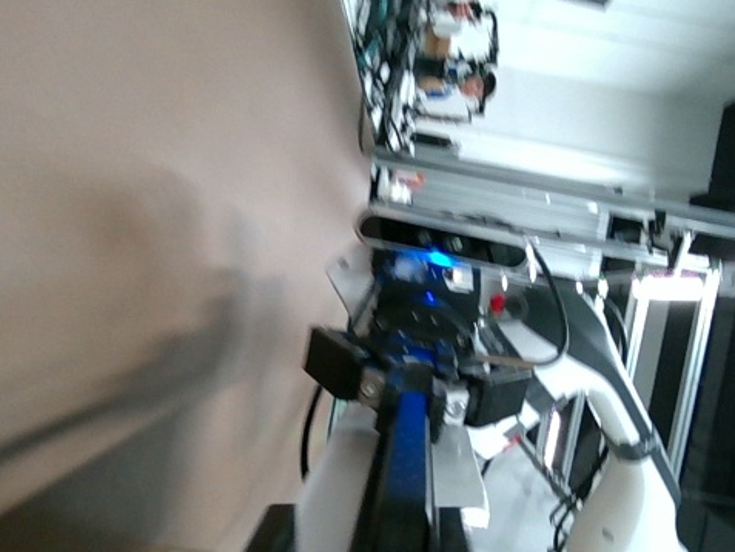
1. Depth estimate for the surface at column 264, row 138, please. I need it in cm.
52.0
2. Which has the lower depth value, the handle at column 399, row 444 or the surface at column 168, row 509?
handle at column 399, row 444
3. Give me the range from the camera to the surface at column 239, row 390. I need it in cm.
57.9
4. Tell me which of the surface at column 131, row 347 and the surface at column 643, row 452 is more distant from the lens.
surface at column 643, row 452
